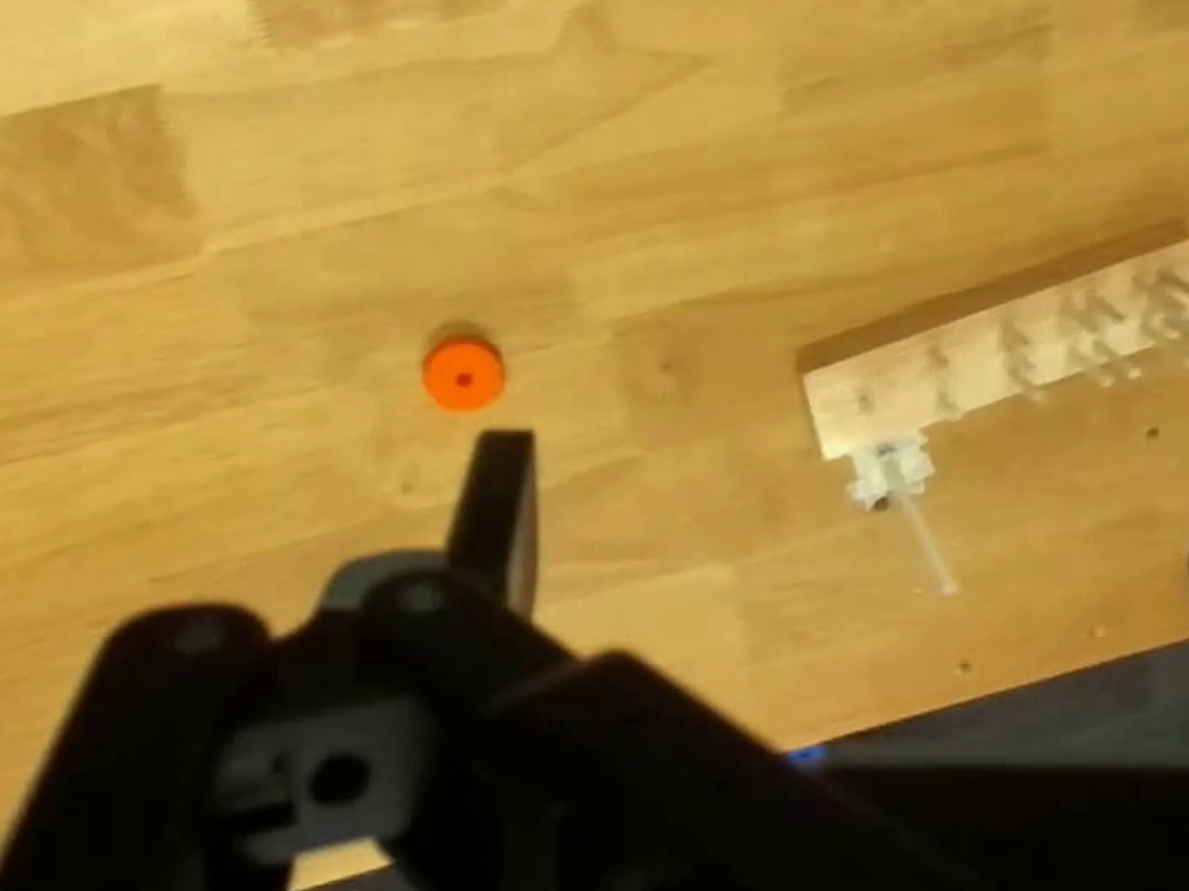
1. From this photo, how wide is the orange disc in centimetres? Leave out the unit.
4.2
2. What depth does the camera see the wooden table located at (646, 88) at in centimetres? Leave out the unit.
55.9
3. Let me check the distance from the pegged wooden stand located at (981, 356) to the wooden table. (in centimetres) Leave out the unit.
22.4
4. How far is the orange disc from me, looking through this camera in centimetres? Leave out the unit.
58.3
